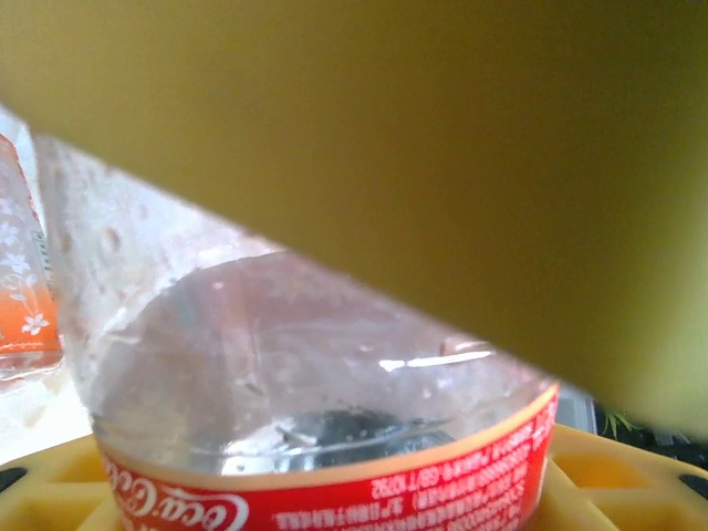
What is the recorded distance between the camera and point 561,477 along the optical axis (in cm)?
6.3

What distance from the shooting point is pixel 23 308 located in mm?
206

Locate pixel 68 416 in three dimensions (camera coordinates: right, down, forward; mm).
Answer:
(-172, 91, 266)

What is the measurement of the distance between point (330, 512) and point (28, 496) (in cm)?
4.2

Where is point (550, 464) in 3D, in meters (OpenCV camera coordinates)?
(0.031, 0.030, 0.066)

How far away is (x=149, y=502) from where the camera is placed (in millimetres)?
51

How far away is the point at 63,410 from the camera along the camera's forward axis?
0.872 feet

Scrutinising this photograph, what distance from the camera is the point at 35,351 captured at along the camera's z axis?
210 mm

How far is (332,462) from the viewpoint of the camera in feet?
0.163

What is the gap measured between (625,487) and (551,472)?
0.012m

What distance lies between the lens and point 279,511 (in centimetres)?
4.9

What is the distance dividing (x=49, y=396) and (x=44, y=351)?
69 millimetres

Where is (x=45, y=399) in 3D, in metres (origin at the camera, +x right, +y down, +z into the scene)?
(-0.183, 0.080, 0.262)

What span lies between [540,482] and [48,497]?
0.223ft

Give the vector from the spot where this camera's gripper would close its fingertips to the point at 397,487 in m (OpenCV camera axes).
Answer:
(0.005, -0.009, -0.044)

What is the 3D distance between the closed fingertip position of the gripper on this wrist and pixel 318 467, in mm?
46

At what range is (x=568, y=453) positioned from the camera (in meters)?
0.071

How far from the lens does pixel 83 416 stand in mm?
272

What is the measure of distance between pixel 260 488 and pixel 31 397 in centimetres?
28.0

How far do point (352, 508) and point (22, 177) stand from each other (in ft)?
0.874
